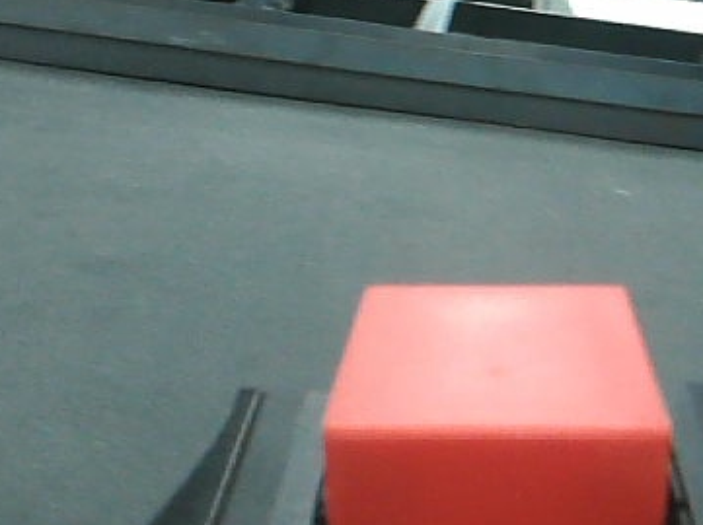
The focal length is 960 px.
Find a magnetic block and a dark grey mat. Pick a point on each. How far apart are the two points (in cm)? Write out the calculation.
Magnetic block: pixel (499, 477), depth ≈ 9.3 cm
Dark grey mat: pixel (156, 224), depth ≈ 71.4 cm
Difference in the image plane ≈ 24.4 cm
Depth difference = 71.4 - 9.3 = 62.1 cm
Distance = √(difference in the image plane² + depth difference²) = √(24.4² + 62.1²) = 66.7 cm
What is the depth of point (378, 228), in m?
0.765
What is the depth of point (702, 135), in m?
1.087
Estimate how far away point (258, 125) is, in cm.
97.0
